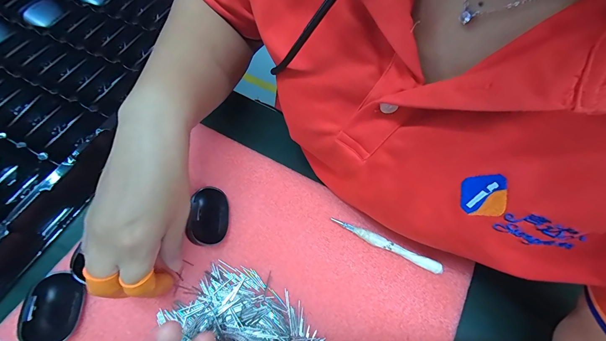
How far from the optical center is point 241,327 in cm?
24.5

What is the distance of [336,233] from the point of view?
28.8 cm

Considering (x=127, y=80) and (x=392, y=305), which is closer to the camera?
(x=392, y=305)

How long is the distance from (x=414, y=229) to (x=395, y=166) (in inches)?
2.25

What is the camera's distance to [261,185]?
0.313m

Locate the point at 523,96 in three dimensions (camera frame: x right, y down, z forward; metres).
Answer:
(0.102, -0.034, 0.132)

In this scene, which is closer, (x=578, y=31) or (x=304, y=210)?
(x=578, y=31)

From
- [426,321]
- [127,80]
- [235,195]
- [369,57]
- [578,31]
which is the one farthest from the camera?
[127,80]

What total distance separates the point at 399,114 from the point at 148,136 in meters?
0.183

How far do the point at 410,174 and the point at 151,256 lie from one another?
0.196 metres

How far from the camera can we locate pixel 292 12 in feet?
0.685

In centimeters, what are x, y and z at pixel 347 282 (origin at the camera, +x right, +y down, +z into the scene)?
(4.1, 10.5, 26.5)

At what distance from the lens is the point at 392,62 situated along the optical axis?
7.40 inches

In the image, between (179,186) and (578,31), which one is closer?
(578,31)

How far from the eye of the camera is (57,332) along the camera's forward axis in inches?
9.31

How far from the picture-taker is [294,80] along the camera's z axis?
0.728 ft

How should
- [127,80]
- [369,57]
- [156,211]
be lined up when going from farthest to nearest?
[127,80], [156,211], [369,57]

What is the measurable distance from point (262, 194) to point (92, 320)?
185mm

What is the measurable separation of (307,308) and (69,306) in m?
0.208

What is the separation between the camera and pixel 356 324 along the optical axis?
250mm

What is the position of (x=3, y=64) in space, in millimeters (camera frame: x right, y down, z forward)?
(-376, -134, 359)

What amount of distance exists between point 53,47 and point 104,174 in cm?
28.7

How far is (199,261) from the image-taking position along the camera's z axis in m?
0.276
